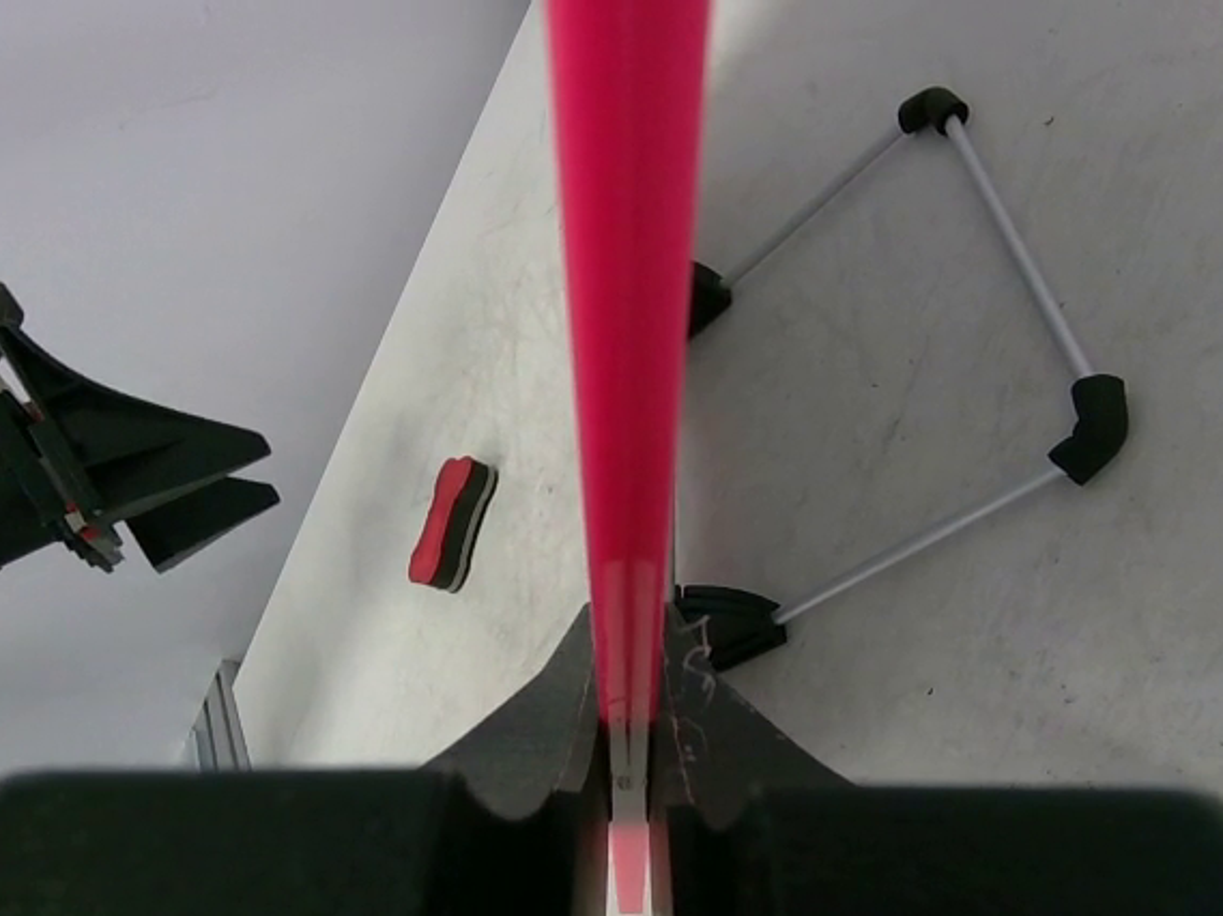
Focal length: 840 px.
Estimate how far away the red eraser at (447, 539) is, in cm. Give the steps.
Real size: about 6.9 cm
Edges: (433, 585), (474, 458)
Size in the image = sqrt((474 - 433)^2 + (585 - 458)^2) = 133 px
Distance = focal length * real size / size in the image = 840 * 6.9 / 133 = 43.6 cm
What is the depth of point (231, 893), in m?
0.03
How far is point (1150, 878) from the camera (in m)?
0.03
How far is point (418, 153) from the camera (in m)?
0.77
